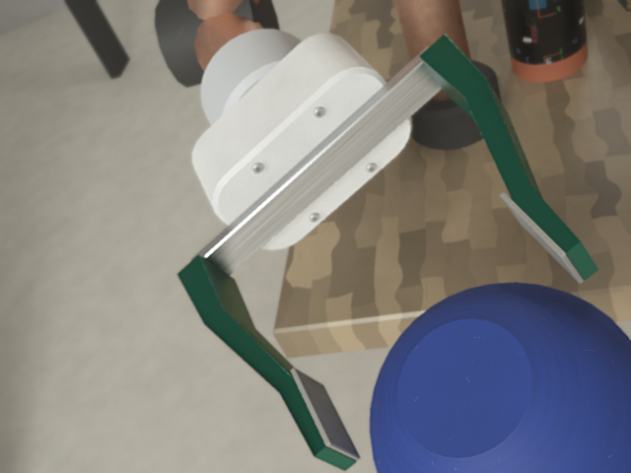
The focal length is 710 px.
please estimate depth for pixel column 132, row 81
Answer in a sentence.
Its depth is about 233.7 centimeters.

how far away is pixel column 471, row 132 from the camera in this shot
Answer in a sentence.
I'd estimate 48.9 centimeters.

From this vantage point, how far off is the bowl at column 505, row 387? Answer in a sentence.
It's 19.4 centimeters away.

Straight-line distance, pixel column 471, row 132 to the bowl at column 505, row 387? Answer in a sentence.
It comes to 32.0 centimeters.

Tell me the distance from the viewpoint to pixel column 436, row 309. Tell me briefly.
About 22.7 centimeters.

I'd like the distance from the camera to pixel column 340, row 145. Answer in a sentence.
It's roughly 29.6 centimeters from the lens.

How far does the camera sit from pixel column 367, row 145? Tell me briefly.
Looks like 30.1 centimeters.

